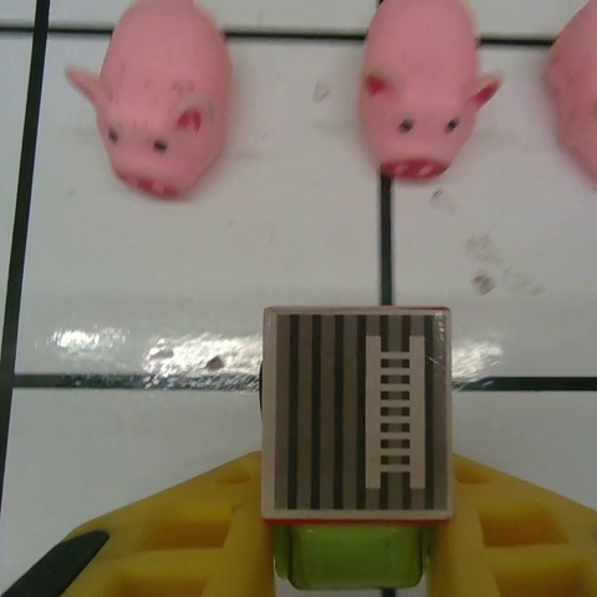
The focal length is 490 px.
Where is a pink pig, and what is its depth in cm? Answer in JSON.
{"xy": [159, 96], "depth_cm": 11.3}
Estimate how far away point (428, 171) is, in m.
0.13
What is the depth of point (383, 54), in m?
0.12
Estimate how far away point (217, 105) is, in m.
0.12
